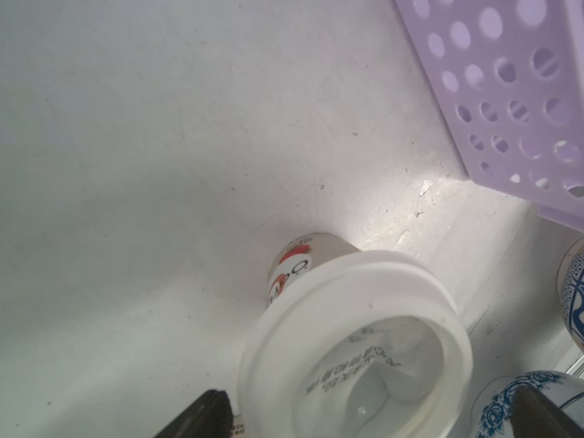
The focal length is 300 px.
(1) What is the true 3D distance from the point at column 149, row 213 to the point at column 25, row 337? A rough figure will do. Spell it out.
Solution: Sixty millimetres.
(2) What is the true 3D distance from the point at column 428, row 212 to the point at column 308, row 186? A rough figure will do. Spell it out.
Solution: Sixty-nine millimetres.
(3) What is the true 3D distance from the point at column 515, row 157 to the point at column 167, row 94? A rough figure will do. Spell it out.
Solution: One hundred thirty-nine millimetres.
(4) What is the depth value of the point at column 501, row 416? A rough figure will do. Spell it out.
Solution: One hundred fifty-nine millimetres.
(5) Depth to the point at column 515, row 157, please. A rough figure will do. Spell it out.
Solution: One hundred twelve millimetres.
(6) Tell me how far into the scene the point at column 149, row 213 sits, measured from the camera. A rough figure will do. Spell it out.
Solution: One hundred thirty-one millimetres.
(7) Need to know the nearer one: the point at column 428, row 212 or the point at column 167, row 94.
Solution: The point at column 167, row 94.
